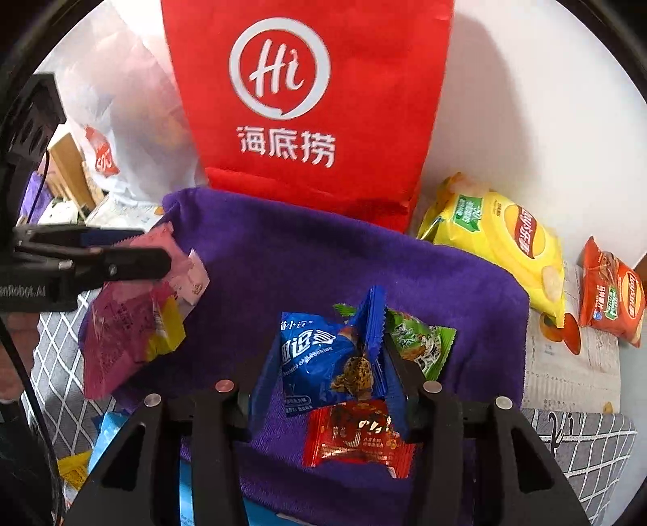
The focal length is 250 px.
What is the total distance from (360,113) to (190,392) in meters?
0.225

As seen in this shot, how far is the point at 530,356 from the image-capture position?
16.4 centimetres

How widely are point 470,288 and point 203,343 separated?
21.4 cm

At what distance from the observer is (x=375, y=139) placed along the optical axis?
0.147m

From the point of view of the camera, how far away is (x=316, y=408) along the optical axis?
0.333 ft

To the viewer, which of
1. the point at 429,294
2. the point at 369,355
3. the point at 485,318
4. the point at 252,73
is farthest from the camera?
the point at 429,294

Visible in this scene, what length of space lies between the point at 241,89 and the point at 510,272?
263 millimetres

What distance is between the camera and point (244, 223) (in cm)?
22.6

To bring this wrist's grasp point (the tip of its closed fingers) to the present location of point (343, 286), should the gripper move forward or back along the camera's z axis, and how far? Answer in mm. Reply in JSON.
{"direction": "forward", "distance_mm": 70}

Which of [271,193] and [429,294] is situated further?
[271,193]

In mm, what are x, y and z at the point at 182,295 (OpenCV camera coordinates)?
(-110, 16, 165)

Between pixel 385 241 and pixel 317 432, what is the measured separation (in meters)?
0.147

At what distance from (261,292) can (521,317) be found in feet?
0.682

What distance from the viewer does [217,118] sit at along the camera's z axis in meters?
0.177

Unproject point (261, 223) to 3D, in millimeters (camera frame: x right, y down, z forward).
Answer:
(-62, -47, 223)

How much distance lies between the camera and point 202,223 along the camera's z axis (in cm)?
23.2

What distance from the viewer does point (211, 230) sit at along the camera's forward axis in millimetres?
230

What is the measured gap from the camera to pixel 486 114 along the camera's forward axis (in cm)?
17.7

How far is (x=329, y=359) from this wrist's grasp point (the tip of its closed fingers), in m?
0.027

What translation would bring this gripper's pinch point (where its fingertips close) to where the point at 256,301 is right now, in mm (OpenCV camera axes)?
(-59, -15, 64)

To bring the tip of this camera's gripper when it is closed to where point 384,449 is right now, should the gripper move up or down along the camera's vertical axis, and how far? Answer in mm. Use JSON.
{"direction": "down", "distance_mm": 58}

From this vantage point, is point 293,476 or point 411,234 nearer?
point 293,476

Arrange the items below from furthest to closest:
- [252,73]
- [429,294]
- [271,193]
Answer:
[271,193]
[429,294]
[252,73]

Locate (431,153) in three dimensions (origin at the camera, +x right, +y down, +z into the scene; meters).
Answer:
(0.115, -0.135, 0.238)

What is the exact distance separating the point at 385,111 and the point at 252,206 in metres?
0.145

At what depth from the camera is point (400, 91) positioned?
0.113m

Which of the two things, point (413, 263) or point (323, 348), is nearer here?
point (323, 348)
